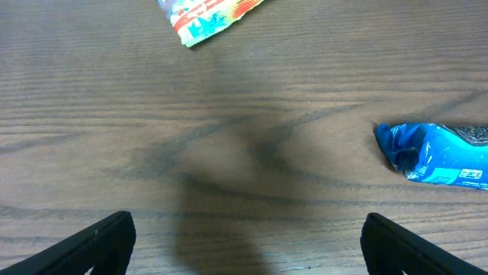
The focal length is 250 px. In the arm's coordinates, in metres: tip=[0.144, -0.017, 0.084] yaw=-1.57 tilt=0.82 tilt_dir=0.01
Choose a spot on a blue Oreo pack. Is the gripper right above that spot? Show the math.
Blue Oreo pack: at (436, 152)
Spot straight below the gripper: (245, 228)
Offset right in the picture ~ 0.128 m
Offset up in the picture ~ 0.048 m
Picture right, in the arm's axes = (cos(yaw), sin(yaw)) = (cos(-1.57), sin(-1.57)) = (0.001, -1.000)
Picture up, in the arm's axes = (-sin(yaw), cos(yaw)) = (1.000, 0.001)
Move = offset right * picture right + offset up * picture up = 0.128 * (0.001, -1.000) + 0.048 * (1.000, 0.001) = (0.048, -0.128) m
Goal = tip + move = (0.144, -0.017) + (0.048, -0.128) = (0.192, -0.145) m
Length of the move = sqrt(0.048**2 + (-0.128)**2) = 0.137 m
Lined up (within 0.02 m)? 0.137 >= 0.02, so no
